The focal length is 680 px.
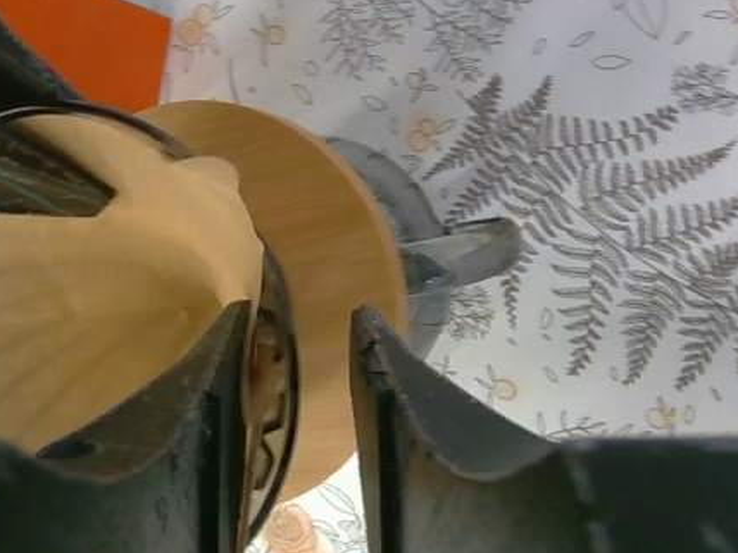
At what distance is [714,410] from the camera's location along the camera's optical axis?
261mm

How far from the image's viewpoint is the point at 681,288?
0.258 m

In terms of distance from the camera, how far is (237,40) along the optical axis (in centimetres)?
29.1

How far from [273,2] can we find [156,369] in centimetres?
17.4

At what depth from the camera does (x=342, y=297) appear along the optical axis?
0.574 feet

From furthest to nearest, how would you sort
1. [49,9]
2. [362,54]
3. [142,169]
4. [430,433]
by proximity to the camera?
[362,54] > [49,9] > [142,169] > [430,433]

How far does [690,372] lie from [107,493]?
25.7 centimetres

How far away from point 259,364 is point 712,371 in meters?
0.194

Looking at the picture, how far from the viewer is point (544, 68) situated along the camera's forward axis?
0.850 ft

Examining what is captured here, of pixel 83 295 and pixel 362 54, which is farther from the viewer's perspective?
pixel 362 54

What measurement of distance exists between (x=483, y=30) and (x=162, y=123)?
0.139m

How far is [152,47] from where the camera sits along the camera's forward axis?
0.948 ft

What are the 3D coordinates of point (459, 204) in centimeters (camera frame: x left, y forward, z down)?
(-3.6, 27.5, -2.9)

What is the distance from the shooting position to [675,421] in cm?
26.5

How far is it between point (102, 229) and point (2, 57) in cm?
5.5

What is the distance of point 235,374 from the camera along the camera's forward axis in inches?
4.35

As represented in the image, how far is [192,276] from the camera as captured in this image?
0.183 m

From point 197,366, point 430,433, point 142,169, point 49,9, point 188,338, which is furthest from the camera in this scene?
point 49,9

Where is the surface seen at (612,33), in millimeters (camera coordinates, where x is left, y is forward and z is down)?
(-89, 251, -89)

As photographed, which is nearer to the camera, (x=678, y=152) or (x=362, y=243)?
(x=362, y=243)

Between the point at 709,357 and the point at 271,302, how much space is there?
7.59 inches

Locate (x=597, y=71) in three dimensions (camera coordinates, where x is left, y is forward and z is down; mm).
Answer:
(-84, 254, -76)

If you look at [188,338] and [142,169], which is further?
[188,338]
